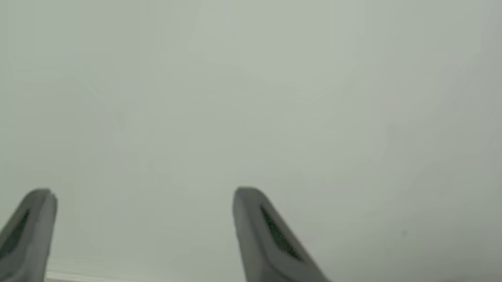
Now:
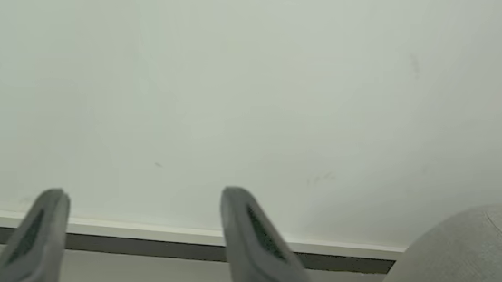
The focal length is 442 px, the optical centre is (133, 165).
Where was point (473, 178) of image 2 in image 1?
[457, 240]
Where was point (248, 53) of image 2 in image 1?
[236, 118]
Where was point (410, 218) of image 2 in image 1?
[397, 278]
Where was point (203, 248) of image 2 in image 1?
out of view
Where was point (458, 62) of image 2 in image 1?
[438, 130]
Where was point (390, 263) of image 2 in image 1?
out of view
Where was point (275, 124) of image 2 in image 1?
[262, 186]
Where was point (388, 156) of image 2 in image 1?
[373, 218]
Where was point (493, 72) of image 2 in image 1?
[471, 140]
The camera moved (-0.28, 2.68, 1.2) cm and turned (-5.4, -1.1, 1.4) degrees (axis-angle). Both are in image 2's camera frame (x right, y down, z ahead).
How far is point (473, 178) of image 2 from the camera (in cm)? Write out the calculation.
In image 1: (457, 240)
Lens distortion: too large to triangulate
Depth ≈ 79.7 cm
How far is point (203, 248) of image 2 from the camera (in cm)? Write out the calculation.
In image 1: out of view, so can't triangulate
Depth ≈ 82.6 cm
